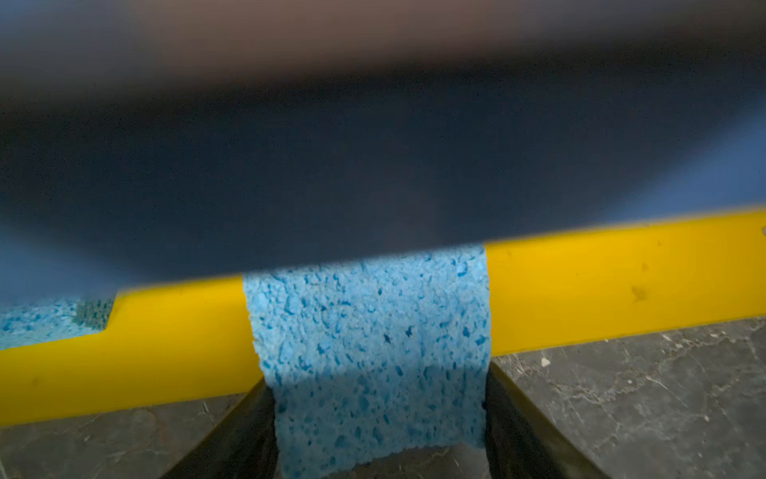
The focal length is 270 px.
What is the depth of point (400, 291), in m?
0.08
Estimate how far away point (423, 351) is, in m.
0.08
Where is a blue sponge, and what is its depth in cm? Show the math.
Location: (371, 333)
Edges: (265, 378), (490, 349)
Apparent span = √((490 − 265)² + (378 − 349)²) = 227 px
Physical span ≈ 6.5 cm
Depth = focal length × physical span ÷ apparent span = 270 × 6.5 ÷ 227 = 7.7 cm
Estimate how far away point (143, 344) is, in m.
0.13
